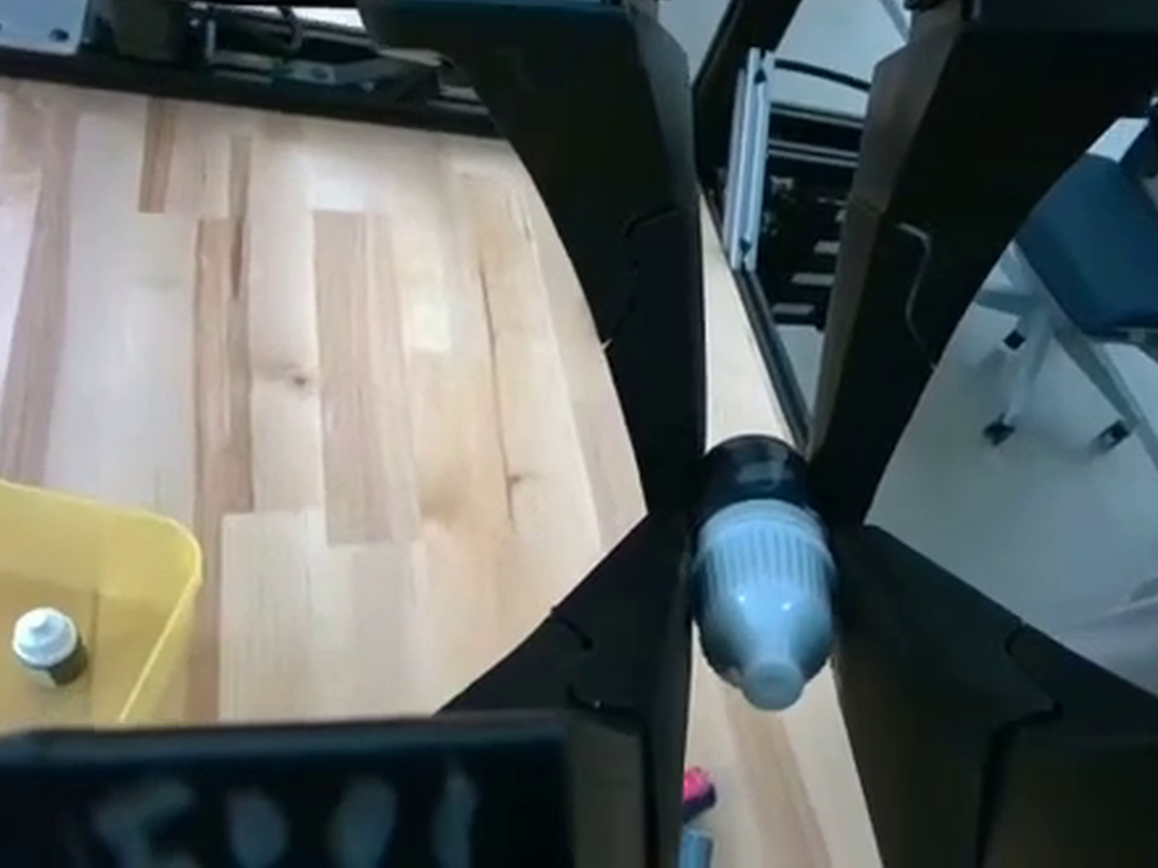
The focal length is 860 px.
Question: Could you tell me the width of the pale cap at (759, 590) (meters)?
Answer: 0.014

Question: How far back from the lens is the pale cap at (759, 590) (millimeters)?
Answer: 89

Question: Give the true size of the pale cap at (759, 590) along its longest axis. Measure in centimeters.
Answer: 2.3

